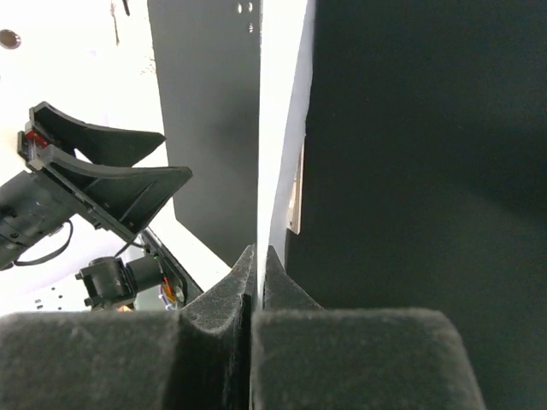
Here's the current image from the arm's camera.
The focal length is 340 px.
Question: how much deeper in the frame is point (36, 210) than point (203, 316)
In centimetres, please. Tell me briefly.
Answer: Roughly 21.3 centimetres.

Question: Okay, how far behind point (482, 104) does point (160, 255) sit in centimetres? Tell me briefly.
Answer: I'd say 48.9 centimetres.

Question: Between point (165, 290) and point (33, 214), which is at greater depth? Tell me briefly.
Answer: Farther: point (165, 290)

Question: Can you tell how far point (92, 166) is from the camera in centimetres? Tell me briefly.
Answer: Somewhere near 26.6 centimetres.

